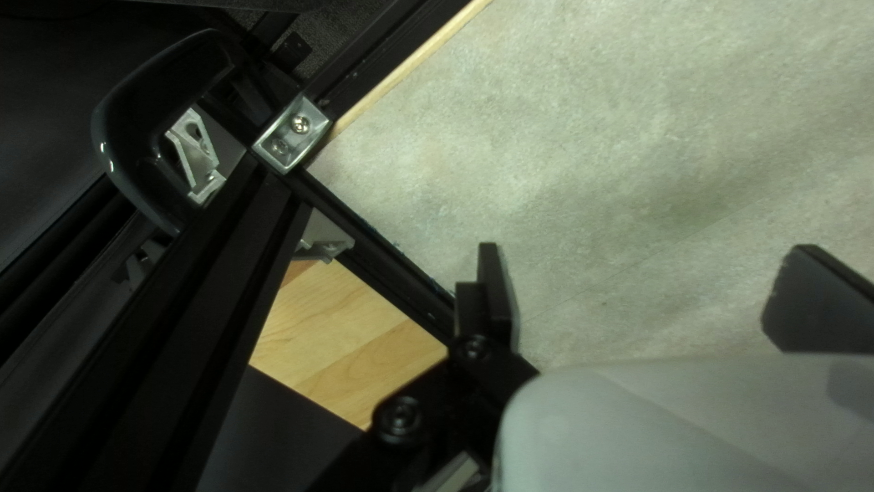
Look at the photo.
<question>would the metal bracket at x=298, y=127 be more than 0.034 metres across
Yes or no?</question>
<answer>no</answer>
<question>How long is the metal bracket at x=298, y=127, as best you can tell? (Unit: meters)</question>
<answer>0.034 metres</answer>
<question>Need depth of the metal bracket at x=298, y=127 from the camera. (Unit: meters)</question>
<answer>0.229 metres</answer>
